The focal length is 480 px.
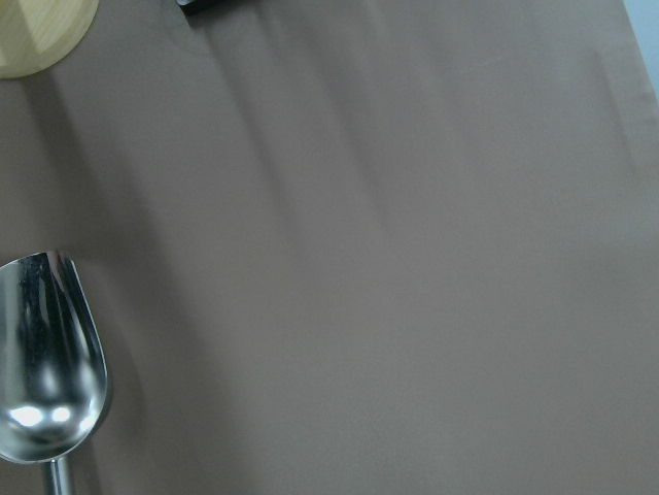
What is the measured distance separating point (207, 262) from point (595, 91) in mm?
337

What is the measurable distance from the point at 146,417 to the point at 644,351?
15.68 inches

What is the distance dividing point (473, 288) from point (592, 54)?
21.0 cm

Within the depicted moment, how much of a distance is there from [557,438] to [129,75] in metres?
0.444

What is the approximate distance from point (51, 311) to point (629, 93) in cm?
47.8

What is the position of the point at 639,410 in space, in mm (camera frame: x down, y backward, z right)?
(132, -379, 247)

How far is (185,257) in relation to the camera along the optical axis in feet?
1.229

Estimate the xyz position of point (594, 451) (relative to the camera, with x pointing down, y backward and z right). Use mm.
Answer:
(164, -379, 210)

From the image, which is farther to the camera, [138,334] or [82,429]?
[138,334]

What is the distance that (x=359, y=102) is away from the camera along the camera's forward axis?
37.6 centimetres

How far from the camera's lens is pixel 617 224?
0.379 meters

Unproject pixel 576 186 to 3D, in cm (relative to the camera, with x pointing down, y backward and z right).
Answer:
(-4.8, -37.8, 19.5)

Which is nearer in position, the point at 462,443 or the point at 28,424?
the point at 28,424

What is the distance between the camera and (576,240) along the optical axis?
378 mm

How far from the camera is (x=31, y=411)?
34.1cm

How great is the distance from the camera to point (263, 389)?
0.375m

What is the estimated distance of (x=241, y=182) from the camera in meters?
0.375

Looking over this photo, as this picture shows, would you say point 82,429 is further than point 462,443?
No

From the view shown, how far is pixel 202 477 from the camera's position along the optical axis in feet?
1.229

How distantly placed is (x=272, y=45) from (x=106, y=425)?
0.326 metres

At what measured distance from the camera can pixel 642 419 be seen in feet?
1.244
